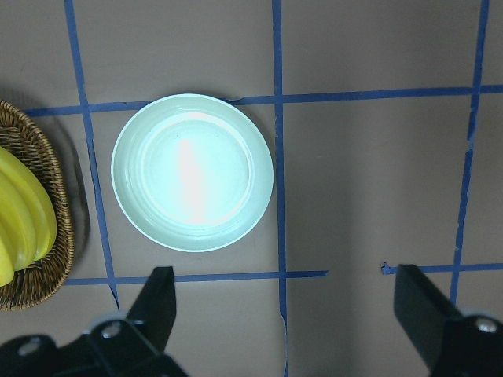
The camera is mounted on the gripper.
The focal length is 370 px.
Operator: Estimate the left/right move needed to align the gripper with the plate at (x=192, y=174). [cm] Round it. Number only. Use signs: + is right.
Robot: -10
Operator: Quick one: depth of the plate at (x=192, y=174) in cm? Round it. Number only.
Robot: 47
